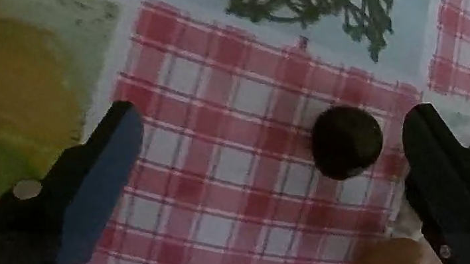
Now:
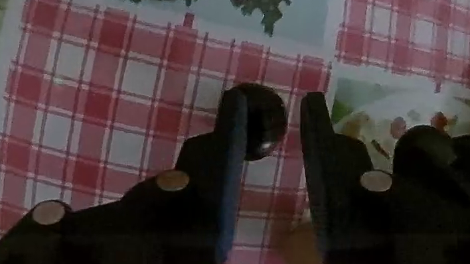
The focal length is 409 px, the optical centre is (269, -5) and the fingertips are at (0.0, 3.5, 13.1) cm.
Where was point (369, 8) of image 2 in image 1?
[457, 42]
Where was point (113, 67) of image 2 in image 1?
[228, 84]
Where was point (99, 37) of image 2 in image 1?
[215, 54]
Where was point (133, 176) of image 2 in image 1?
[237, 193]
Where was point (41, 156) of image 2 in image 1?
[143, 170]
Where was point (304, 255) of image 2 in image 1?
out of view
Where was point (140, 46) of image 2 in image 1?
[255, 66]
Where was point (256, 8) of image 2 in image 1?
[364, 36]
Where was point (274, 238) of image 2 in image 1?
[356, 254]
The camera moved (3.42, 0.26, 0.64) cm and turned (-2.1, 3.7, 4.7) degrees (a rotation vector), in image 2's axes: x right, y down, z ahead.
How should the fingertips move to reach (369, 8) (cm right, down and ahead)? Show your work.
Match in image 1: (457, 42)
Lens distortion: too large to triangulate
Depth ≈ 17.8 cm
Right of the camera ≈ 4.5 cm
Down from the camera ≈ 0.6 cm
From the fingertips = (right, down, depth) - fingertips = (4.5, 0.6, 17.8) - (0.0, 3.5, 13.1) = (4.5, -2.9, 4.7) cm
Is that point where the fingertips would close? no
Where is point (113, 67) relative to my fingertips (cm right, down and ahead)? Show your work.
Match in image 1: (228, 84)
Lens distortion: too large to triangulate
Depth ≈ 13.6 cm
Right of the camera ≈ -5.5 cm
Down from the camera ≈ 2.6 cm
From the fingertips = (right, down, depth) - fingertips = (-5.5, 2.6, 13.6) - (0.0, 3.5, 13.1) = (-5.5, -0.9, 0.5) cm
Is that point where the fingertips would close? no
